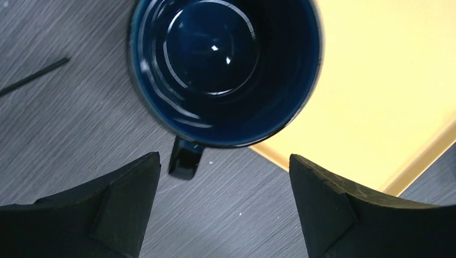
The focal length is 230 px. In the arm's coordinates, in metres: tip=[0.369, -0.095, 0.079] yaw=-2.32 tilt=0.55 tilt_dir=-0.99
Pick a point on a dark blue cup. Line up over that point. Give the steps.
Dark blue cup: pixel (225, 55)
Going straight down, the gripper lands at: (214, 127)
Offset right in the image ≈ 0.008 m
Offset up in the image ≈ 0.062 m
Image right, in the arm's axes = (cos(yaw), sin(yaw)) = (cos(-2.32), sin(-2.32)) = (-0.681, -0.732)
Image up, in the arm's axes = (-sin(yaw), cos(yaw)) = (0.732, -0.681)
Move = offset right × image right + offset up × image up = 0.008 × (-0.681, -0.732) + 0.062 × (0.732, -0.681) = (0.040, -0.048) m
New position = tip + move = (0.369, -0.095) + (0.040, -0.048) = (0.409, -0.143) m
Distance to move = √(0.040² + (-0.048)²) = 0.062 m
Lined up to begin with (within 0.02 m)? 0.062 ≥ 0.02, so no
